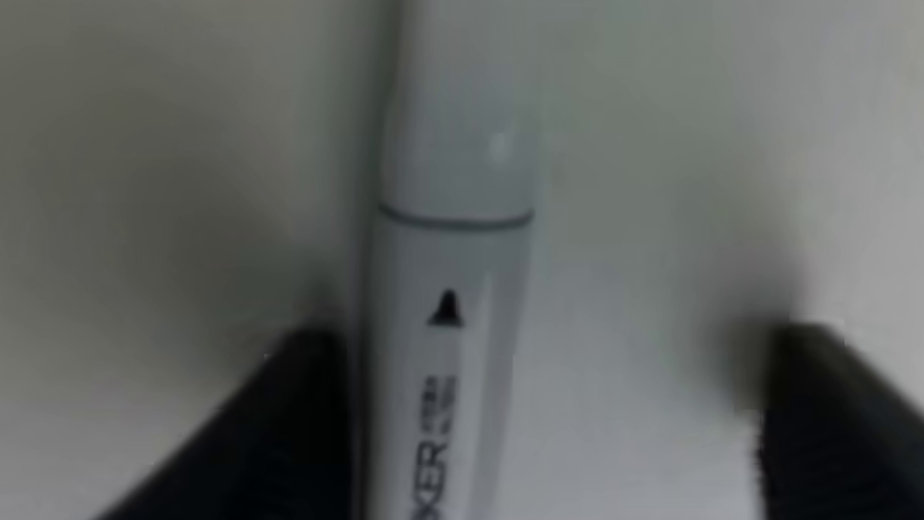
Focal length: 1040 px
Going by the picture from the wrist, should the gripper shift up or shift down to point at the white red-capped marker seen at 463,125?
up
